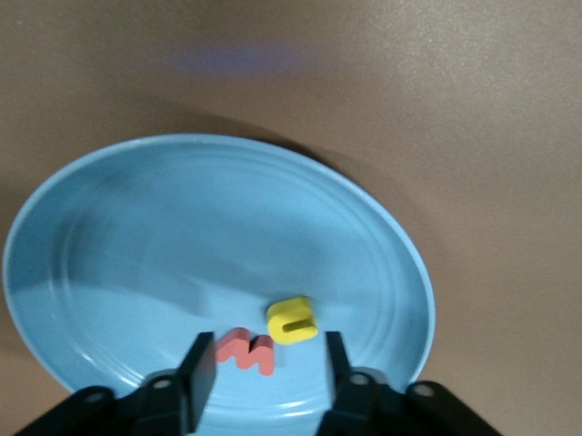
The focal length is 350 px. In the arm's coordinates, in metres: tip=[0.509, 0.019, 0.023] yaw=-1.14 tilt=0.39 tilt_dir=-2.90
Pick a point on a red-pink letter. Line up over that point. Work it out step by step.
Red-pink letter: pixel (246, 350)
Spot straight below the gripper: (271, 333)
Offset right in the image ≈ -0.015 m
Offset up in the image ≈ -0.022 m
Image right, in the arm's axes = (cos(yaw), sin(yaw)) = (cos(-1.14), sin(-1.14)) = (0.418, -0.909)
Image up, in the arm's axes = (-sin(yaw), cos(yaw)) = (0.909, 0.418)
Move = offset right * image right + offset up * image up = -0.015 * (0.418, -0.909) + (-0.022) * (0.909, 0.418) = (-0.026, 0.004) m
New position = tip + move = (0.509, 0.019) + (-0.026, 0.004) = (0.483, 0.023) m
Distance to move = sqrt((-0.026)^2 + 0.004^2) = 0.026 m
Lined up to begin with (within 0.02 m)? 0.026 >= 0.02, so no
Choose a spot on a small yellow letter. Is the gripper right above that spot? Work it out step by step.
Small yellow letter: pixel (291, 321)
Spot straight below the gripper: (271, 333)
Offset right in the image ≈ 0.009 m
Offset up in the image ≈ 0.006 m
Image right, in the arm's axes = (cos(yaw), sin(yaw)) = (cos(-1.14), sin(-1.14)) = (0.418, -0.909)
Image up, in the arm's axes = (-sin(yaw), cos(yaw)) = (0.909, 0.418)
Move = offset right * image right + offset up * image up = 0.009 * (0.418, -0.909) + 0.006 * (0.909, 0.418) = (0.009, -0.006) m
New position = tip + move = (0.509, 0.019) + (0.009, -0.006) = (0.518, 0.013) m
Distance to move = sqrt(0.009^2 + (-0.006)^2) = 0.011 m
Lined up (within 0.02 m)? 0.011 < 0.02, so yes
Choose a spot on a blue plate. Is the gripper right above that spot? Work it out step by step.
Blue plate: pixel (137, 235)
Spot straight below the gripper: (271, 333)
Offset right in the image ≈ -0.060 m
Offset up in the image ≈ 0.049 m
Image right, in the arm's axes = (cos(yaw), sin(yaw)) = (cos(-1.14), sin(-1.14)) = (0.418, -0.909)
Image up, in the arm's axes = (-sin(yaw), cos(yaw)) = (0.909, 0.418)
Move = offset right * image right + offset up * image up = -0.060 * (0.418, -0.909) + 0.049 * (0.909, 0.418) = (0.019, 0.075) m
New position = tip + move = (0.509, 0.019) + (0.019, 0.075) = (0.528, 0.094) m
Distance to move = sqrt(0.019^2 + 0.075^2) = 0.077 m
Lined up (within 0.02 m)? 0.077 >= 0.02, so no
